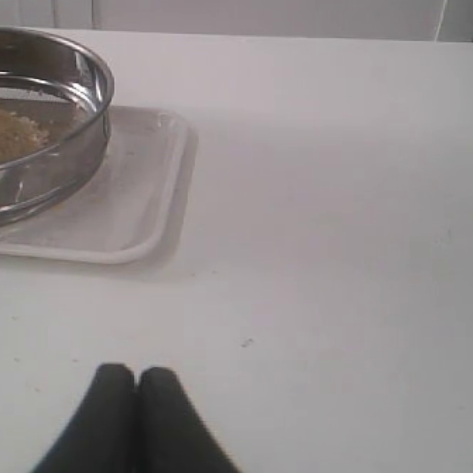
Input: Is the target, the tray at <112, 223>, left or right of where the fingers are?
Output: Left.
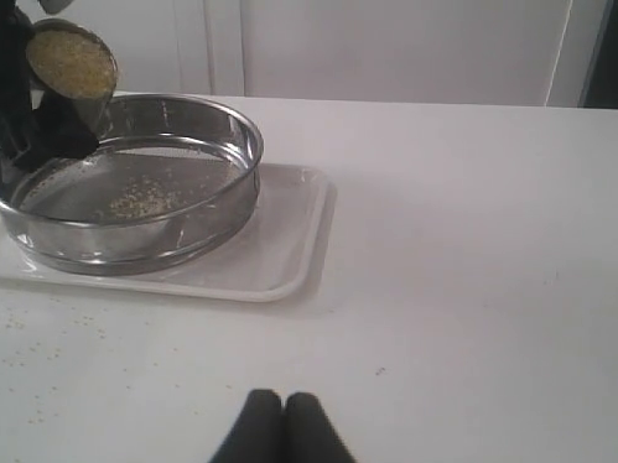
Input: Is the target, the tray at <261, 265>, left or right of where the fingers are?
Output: Left.
